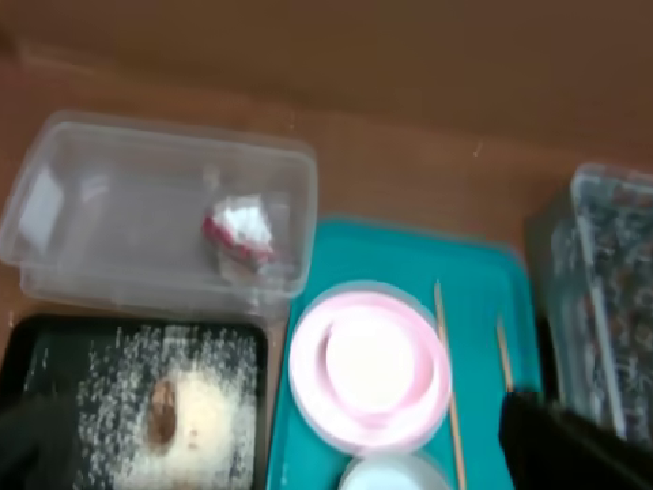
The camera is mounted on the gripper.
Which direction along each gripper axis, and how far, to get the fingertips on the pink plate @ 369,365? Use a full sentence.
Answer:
You'd move 0.090 metres to the right, 0.275 metres down and 0.326 metres forward.
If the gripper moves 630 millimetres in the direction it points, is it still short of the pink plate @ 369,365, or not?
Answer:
Nope.
